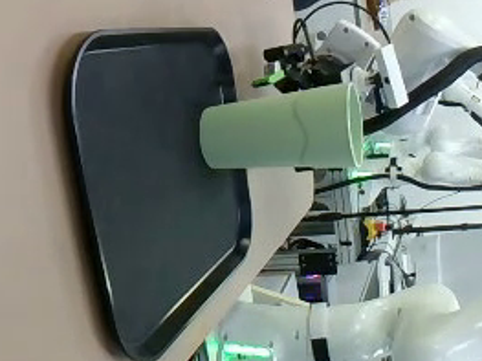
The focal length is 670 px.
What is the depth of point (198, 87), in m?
0.672
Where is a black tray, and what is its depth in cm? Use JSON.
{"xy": [167, 218], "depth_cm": 59.7}
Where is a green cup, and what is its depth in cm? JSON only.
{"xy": [301, 129], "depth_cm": 63.0}
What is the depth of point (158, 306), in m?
0.567
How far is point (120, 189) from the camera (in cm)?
51.0
